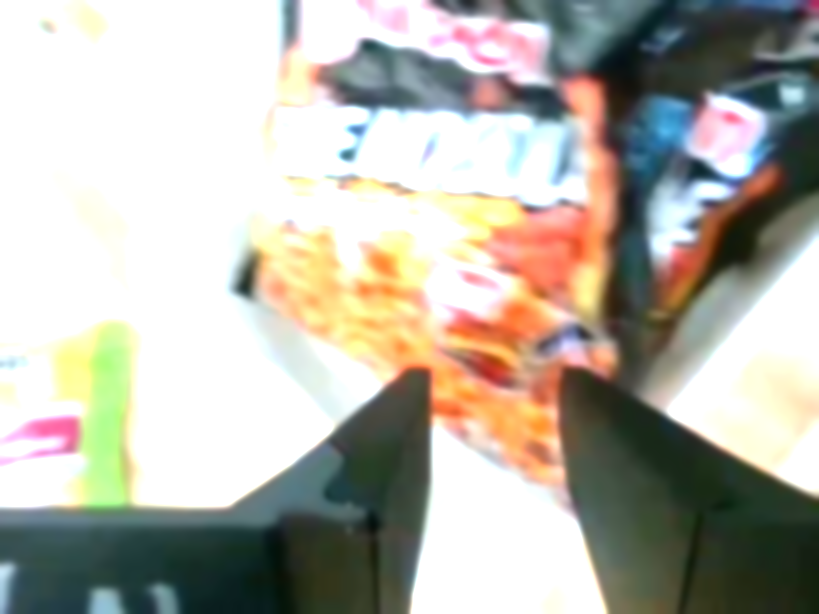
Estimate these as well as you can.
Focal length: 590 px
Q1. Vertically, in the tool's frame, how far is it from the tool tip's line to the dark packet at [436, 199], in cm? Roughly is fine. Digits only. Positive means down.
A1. -3

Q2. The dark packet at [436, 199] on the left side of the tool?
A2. yes

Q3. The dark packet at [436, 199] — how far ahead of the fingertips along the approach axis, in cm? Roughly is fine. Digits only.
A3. 4

